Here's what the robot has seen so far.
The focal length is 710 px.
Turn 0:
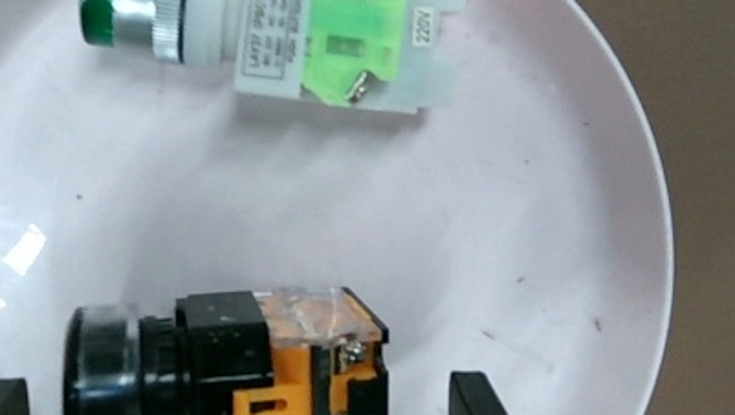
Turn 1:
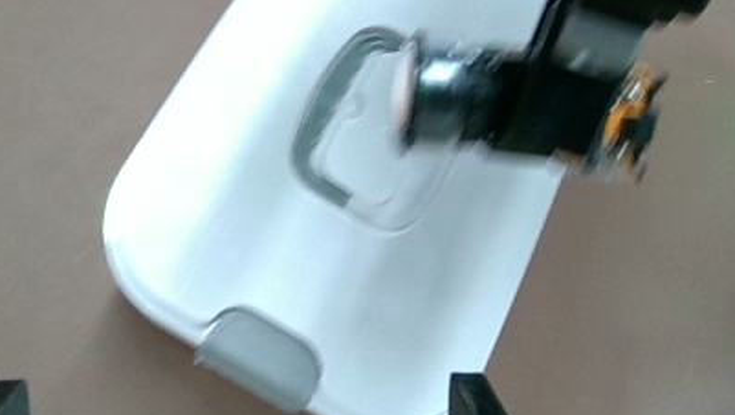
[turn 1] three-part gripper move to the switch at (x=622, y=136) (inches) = 7.0 to the right, 1.5 up, 7.7 forward
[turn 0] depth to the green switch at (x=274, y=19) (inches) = 6.0
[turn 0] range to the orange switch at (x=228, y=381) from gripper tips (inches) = 0.9
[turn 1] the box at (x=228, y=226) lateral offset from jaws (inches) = 0.9 to the left
